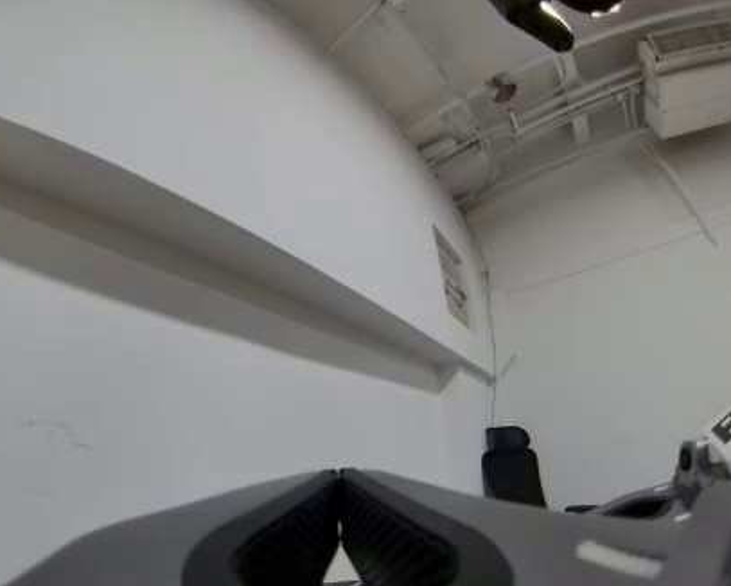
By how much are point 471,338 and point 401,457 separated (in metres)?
0.81

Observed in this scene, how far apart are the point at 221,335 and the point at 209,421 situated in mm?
194

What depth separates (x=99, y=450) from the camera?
276 millimetres

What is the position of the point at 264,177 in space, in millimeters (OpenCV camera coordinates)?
(-223, -273, 586)

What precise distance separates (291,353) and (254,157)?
0.50 m

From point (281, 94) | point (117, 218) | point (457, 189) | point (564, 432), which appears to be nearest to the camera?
point (117, 218)

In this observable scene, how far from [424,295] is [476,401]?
2.577 feet

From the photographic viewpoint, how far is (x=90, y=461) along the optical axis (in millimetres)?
256

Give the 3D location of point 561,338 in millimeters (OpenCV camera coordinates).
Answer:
(1355, 268, 1681)

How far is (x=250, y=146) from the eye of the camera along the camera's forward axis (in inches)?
23.01

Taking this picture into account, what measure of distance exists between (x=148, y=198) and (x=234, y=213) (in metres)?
0.16

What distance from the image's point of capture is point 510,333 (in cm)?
187.0

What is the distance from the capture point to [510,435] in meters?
1.42

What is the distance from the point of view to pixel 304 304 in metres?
0.78

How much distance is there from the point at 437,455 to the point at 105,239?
4.719 ft

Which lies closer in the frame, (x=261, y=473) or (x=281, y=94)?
(x=261, y=473)

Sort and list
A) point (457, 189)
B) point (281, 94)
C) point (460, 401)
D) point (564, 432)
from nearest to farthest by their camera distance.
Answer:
point (281, 94)
point (460, 401)
point (564, 432)
point (457, 189)

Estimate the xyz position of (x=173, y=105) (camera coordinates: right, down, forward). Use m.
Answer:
(-0.381, -0.416, 0.441)

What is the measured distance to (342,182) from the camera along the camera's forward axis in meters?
0.86

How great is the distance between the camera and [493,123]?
1.81 meters

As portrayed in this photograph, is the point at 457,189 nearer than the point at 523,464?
No

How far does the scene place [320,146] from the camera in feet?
2.76

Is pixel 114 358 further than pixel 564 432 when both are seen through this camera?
No
